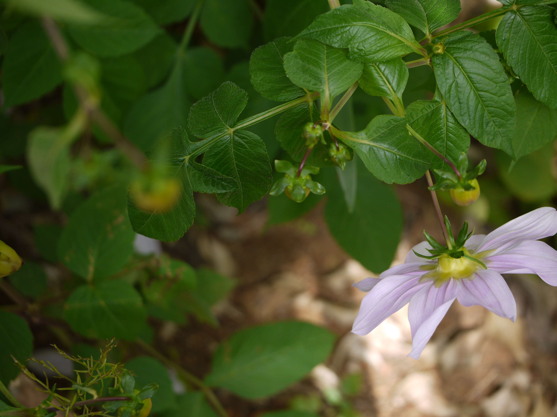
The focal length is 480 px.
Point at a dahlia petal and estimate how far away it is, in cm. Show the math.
Location: (385, 301)
Edges: (352, 329), (418, 276)
Apparent size = √((418 − 352)² + (329 − 276)²) = 85 px
True size ≈ 5.0 cm
Distance from the camera = focal length × true size / apparent size = 480 × 5.0 / 85 = 28.2 cm
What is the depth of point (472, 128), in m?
0.277
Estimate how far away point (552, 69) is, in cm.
27.8
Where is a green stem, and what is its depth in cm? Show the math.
Location: (434, 150)
Edges: (406, 125), (461, 176)
Apparent size = √((461 − 406)² + (176 − 125)²) = 75 px
True size ≈ 4.2 cm
Distance from the camera = focal length × true size / apparent size = 480 × 4.2 / 75 = 26.9 cm
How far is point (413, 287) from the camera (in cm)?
29.8
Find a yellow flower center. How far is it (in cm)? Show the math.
Location: (453, 267)
Edges: (420, 279), (492, 251)
Apparent size = √((492 − 420)² + (279 − 251)²) = 77 px
True size ≈ 4.7 cm
Distance from the camera = focal length × true size / apparent size = 480 × 4.7 / 77 = 29.3 cm
